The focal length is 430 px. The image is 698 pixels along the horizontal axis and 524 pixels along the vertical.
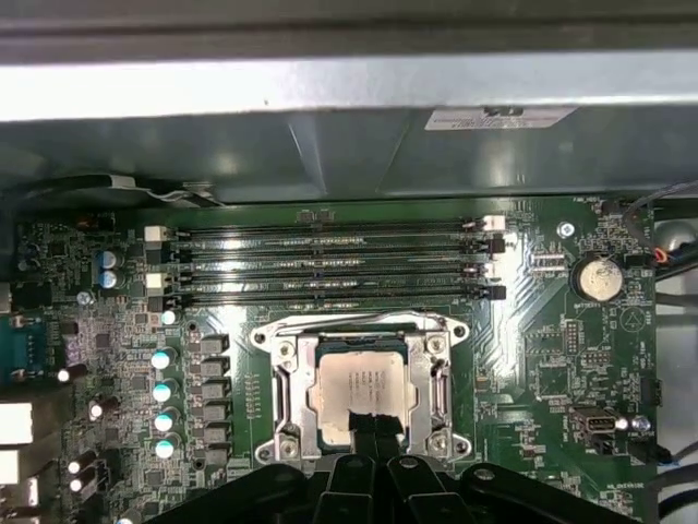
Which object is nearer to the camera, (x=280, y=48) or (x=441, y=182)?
(x=280, y=48)

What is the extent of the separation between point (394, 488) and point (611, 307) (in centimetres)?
16.0

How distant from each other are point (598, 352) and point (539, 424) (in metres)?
0.04

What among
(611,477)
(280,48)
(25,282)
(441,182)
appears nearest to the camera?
(280,48)

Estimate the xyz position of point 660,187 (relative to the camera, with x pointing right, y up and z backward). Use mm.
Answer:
(133, 34, -181)

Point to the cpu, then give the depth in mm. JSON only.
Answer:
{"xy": [370, 391], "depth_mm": 200}

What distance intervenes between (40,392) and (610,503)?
273 millimetres

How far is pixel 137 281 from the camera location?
0.675 feet

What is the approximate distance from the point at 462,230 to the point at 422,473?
12.3 cm

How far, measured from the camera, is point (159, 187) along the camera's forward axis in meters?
0.18

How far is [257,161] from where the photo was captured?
0.467 feet

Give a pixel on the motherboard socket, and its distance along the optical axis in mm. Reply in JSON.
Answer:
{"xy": [286, 399], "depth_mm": 203}

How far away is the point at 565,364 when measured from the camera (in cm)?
20.9

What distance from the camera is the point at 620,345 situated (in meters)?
0.21

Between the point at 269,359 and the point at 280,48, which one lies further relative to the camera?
the point at 269,359

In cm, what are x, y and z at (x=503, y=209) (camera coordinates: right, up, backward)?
(7.5, 2.8, -20.7)

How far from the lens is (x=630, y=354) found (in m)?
0.21

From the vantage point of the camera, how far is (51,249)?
20.5 centimetres

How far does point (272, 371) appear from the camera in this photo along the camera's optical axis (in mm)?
203
